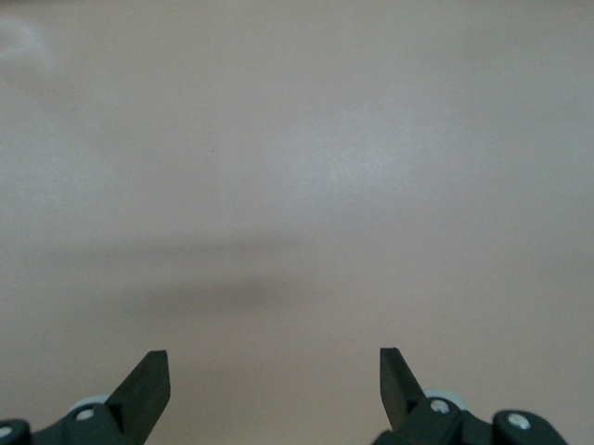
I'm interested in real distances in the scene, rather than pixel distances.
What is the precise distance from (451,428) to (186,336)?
621mm

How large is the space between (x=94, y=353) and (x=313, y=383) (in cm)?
40.2

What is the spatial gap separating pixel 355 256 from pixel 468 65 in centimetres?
38.1

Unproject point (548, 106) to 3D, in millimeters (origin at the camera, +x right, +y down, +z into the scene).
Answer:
(431, -204, 614)

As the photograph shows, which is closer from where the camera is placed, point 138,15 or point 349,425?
point 138,15

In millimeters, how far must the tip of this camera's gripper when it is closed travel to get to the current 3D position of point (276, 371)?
530

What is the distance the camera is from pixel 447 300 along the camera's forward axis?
2.101 ft

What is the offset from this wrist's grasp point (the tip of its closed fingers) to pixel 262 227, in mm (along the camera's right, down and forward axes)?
(-54, -53, 467)

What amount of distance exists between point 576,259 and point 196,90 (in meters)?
0.732

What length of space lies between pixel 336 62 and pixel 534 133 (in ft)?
1.194

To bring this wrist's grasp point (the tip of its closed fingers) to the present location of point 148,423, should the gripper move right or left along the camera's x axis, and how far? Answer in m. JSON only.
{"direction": "left", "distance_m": 0.043}

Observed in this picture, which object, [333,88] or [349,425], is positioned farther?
[349,425]

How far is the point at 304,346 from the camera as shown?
2.122 ft

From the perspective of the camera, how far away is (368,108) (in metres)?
0.615

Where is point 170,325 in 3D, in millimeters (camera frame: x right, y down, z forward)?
(-232, 184, 645)

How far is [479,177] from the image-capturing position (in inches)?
24.56

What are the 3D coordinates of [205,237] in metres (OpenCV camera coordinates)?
(-0.165, 0.024, 0.632)

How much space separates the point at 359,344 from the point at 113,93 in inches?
24.26

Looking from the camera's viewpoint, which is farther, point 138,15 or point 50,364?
point 50,364

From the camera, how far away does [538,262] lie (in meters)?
0.635

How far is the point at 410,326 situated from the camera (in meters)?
0.644

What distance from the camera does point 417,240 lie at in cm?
63.3

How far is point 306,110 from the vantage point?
0.615 meters

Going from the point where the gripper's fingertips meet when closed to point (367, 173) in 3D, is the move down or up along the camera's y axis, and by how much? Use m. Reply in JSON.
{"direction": "up", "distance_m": 0.147}

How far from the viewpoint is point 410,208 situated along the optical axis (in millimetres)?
628
